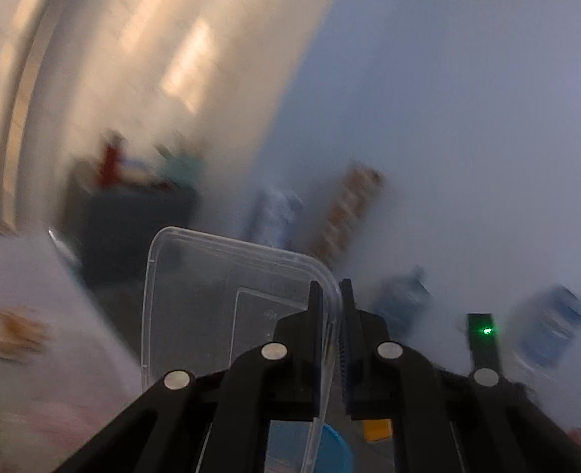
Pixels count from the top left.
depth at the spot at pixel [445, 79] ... 132 cm.
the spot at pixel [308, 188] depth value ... 175 cm.
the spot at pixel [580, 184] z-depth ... 102 cm.
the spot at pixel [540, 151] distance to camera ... 112 cm.
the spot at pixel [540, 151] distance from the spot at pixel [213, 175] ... 163 cm.
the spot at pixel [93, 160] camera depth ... 107 cm.
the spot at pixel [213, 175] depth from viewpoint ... 142 cm.
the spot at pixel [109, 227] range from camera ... 98 cm.
